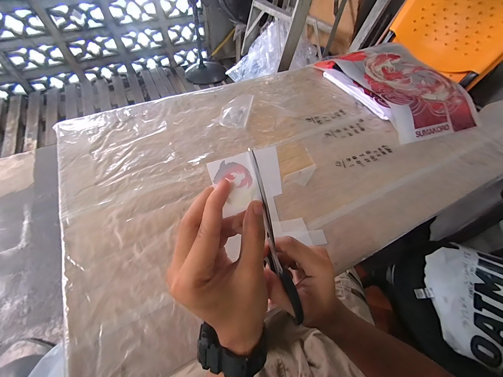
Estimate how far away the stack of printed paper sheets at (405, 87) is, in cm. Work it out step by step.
Endpoints: (314, 64), (477, 124)
Physical size ≈ 48.5 cm
Apparent size = √((477 − 314)² + (124 − 64)²) = 174 px
Focal length ≈ 210 px
Depth = focal length × physical size ÷ apparent size = 210 × 48.5 ÷ 174 = 58.5 cm
